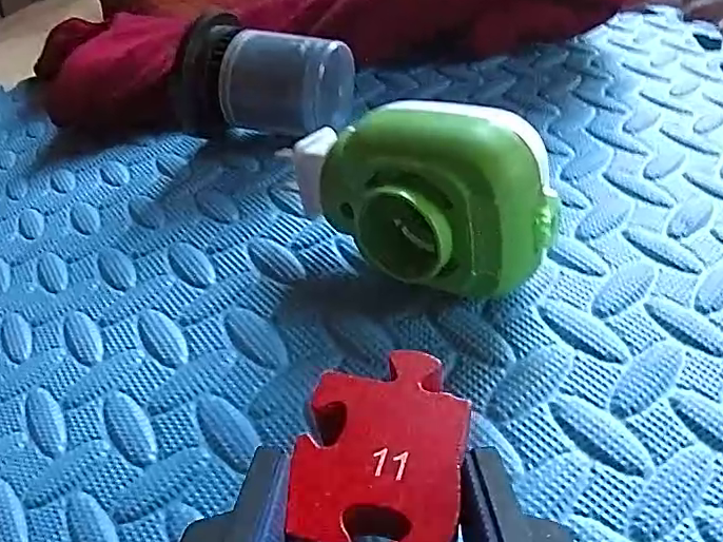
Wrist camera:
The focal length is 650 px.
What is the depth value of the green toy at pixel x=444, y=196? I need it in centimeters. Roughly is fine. Roughly 16 centimeters
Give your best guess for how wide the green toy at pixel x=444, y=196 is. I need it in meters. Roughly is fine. Roughly 0.05 meters
